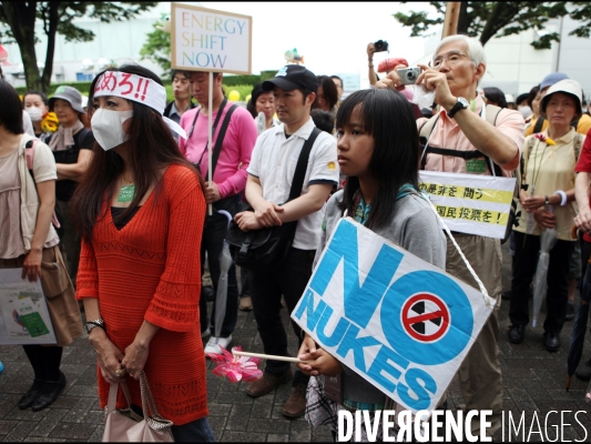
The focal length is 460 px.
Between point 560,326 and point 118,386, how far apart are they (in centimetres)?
358

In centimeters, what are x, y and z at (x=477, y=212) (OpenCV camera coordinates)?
(96, -5, 244)

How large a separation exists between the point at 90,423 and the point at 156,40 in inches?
1461

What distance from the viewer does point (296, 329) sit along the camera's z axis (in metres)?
3.19

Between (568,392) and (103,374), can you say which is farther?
(568,392)

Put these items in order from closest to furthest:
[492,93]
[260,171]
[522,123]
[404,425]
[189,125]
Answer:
[404,425] → [522,123] → [260,171] → [189,125] → [492,93]

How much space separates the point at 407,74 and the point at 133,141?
1430 mm

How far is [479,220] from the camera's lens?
8.05 feet

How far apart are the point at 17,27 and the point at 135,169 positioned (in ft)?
62.2

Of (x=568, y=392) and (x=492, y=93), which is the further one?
(x=492, y=93)

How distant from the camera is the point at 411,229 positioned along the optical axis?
5.39 ft

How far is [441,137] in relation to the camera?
2.58 meters

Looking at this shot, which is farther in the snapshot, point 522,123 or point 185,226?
point 522,123

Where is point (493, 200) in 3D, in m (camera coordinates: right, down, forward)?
(1.03, -0.11, 2.41)

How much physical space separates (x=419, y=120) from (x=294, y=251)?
45.0 inches

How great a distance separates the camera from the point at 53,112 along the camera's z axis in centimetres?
449

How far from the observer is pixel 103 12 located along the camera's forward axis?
1984cm

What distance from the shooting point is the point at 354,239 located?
161cm

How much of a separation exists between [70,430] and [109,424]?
1.54 m

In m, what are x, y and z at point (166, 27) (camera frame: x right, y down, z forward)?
(-1.24, -1.87, 4.45)

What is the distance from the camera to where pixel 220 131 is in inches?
145

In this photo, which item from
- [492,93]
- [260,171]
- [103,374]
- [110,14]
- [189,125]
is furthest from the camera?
[110,14]

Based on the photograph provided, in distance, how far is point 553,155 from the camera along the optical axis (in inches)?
160
